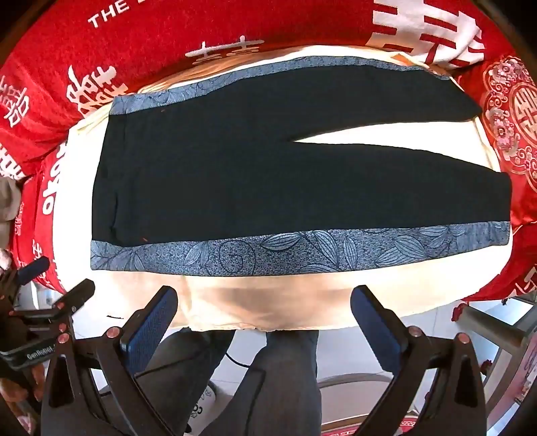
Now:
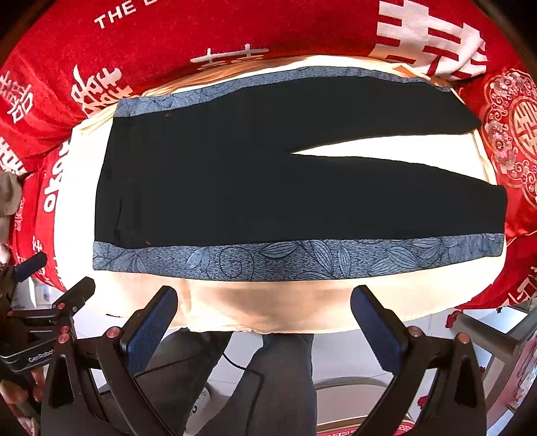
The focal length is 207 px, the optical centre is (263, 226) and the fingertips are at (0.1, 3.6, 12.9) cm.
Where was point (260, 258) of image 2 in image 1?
[262, 251]
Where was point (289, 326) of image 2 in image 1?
[293, 322]
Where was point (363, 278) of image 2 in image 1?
[370, 269]
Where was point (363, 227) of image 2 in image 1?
[369, 217]
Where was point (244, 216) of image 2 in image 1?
[243, 208]
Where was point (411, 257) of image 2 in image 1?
[419, 246]
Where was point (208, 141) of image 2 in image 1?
[204, 134]
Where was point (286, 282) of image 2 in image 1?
[289, 276]
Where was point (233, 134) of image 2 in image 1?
[230, 126]
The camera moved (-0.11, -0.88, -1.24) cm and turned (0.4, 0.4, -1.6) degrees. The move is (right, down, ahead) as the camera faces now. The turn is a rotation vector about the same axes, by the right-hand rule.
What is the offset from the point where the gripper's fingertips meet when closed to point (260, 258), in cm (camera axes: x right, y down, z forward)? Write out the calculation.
Match in image 1: (262, 251)
Lens distortion: small
Corrected for the turn = (262, 251) rotated by (-0.4, -0.4, 1.6) degrees = (260, 252)
Disparity in y = 252 - 258 = -6 px, too small to triangulate
Depth by eye: about 27.7 cm
Right of the camera = (x - centre x) * depth / focal length = (260 - 263) * 27.7 / 207 = -0.4 cm
Down from the camera = (y - centre y) * depth / focal length = (258 - 226) * 27.7 / 207 = 4.3 cm
Offset = (right, down, depth) - fingertips = (-0.4, 4.3, 27.7) - (0.1, 3.6, 12.9) = (-0.5, 0.7, 14.8) cm
Would the fingertips close on that exact spot? no
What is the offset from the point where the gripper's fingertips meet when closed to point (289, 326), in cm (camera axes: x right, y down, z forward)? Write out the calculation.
Match in image 1: (293, 322)
Lens distortion: small
Corrected for the turn = (293, 322) rotated by (-0.4, -0.4, 1.6) degrees = (289, 324)
Disparity in y = 324 - 326 = -2 px, too small to triangulate
Depth by eye: about 27.7 cm
Right of the camera: about 3.7 cm
Down from the camera: about 14.7 cm
Offset = (right, down, depth) - fingertips = (3.7, 14.7, 27.7) - (0.1, 3.6, 12.9) = (3.6, 11.1, 14.8) cm
Would the fingertips close on that exact spot? no
